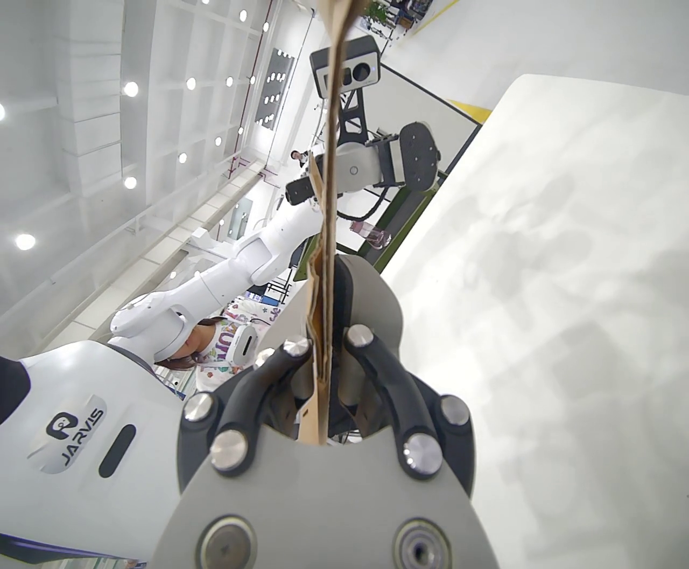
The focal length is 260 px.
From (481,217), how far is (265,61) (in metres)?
7.304

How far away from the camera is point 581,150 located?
0.891 ft

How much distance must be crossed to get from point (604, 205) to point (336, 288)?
0.990 feet

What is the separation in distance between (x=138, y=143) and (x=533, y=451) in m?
5.797

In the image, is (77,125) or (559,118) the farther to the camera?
(77,125)

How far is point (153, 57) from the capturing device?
12.071 feet

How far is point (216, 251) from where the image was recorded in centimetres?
566.0

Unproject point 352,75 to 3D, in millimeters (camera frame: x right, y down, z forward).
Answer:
(14, -196, 254)

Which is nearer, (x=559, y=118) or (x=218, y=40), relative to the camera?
(x=559, y=118)

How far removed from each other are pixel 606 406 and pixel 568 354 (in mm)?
52

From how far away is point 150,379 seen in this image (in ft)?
1.363

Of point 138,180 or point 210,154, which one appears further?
point 210,154

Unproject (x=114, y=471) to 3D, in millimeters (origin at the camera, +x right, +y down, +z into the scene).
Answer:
(-300, 273, 308)

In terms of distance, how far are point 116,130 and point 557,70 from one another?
547.9cm

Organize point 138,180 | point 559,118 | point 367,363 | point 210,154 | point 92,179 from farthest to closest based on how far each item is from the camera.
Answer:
point 210,154 → point 138,180 → point 92,179 → point 559,118 → point 367,363

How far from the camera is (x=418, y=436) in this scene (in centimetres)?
5.8

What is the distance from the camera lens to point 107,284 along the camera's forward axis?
4.354m

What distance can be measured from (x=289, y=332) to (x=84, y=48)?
202.42 inches

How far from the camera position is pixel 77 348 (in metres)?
0.391

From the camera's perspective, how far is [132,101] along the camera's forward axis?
3870mm

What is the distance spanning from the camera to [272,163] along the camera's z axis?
6.470m

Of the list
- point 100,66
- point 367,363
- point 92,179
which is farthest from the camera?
point 92,179

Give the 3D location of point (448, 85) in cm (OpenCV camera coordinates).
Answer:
(102.6, -169.8, 230.9)
